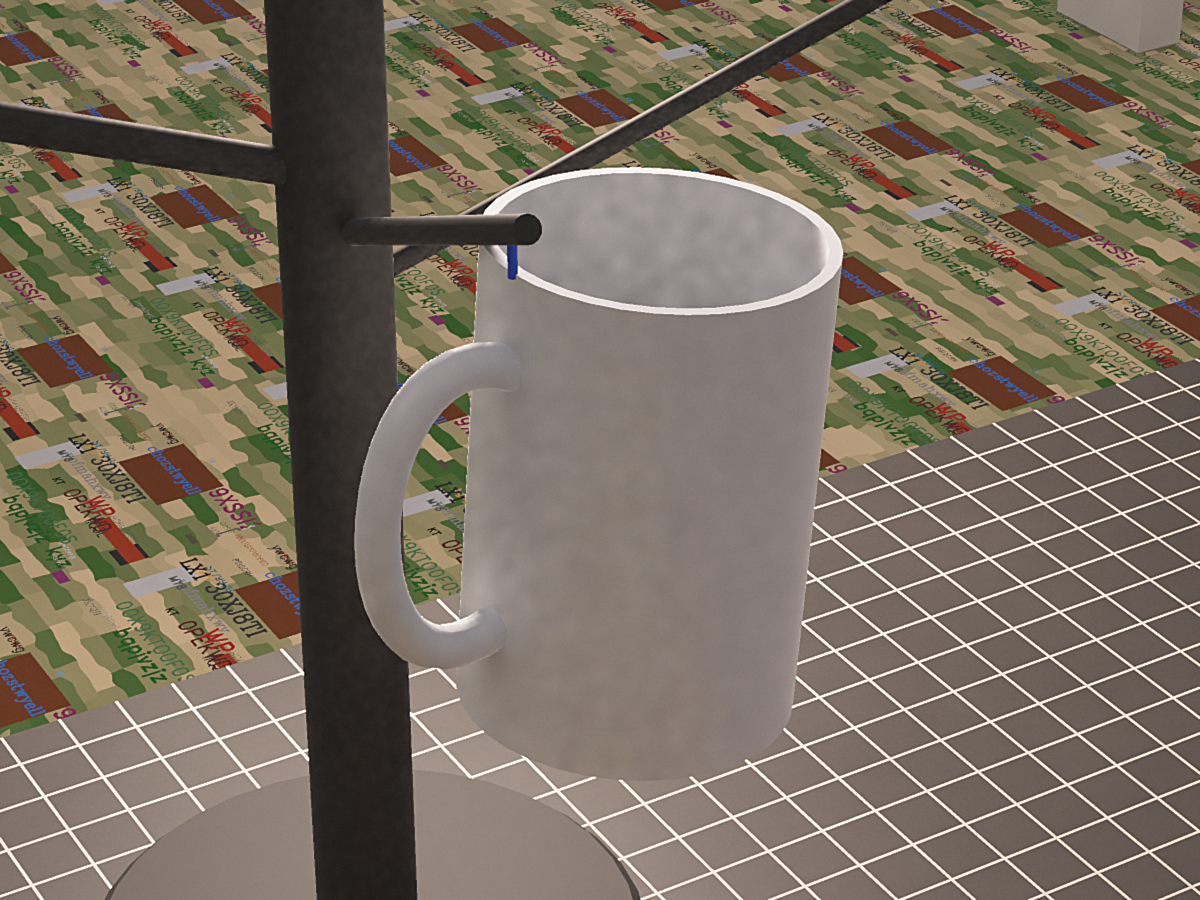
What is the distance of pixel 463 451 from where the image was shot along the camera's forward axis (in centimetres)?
248.2

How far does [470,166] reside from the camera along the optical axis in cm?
295.3

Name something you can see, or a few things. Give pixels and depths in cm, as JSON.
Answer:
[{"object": "mug", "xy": [625, 474], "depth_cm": 64.9}]

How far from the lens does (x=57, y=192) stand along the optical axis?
290.2 centimetres

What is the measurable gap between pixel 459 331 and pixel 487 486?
6.541 feet

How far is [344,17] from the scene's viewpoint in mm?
707

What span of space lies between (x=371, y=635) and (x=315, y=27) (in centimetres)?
16.9

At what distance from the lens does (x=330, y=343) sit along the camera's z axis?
74.8cm

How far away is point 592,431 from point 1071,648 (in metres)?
0.396

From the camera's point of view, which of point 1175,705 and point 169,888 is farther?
point 1175,705

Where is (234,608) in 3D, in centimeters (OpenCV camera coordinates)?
(-27.2, 11.8, 228.2)

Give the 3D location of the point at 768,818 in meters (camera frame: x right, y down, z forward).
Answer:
(0.051, 0.111, 0.924)

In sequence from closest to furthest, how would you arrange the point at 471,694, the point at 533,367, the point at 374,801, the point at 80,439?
the point at 533,367 → the point at 471,694 → the point at 374,801 → the point at 80,439

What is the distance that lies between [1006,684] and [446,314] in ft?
5.689

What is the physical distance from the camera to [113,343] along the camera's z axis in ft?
8.667

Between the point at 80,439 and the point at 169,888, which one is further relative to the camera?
the point at 80,439

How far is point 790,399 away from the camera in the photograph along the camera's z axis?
0.654 m

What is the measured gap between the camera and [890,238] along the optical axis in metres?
2.818
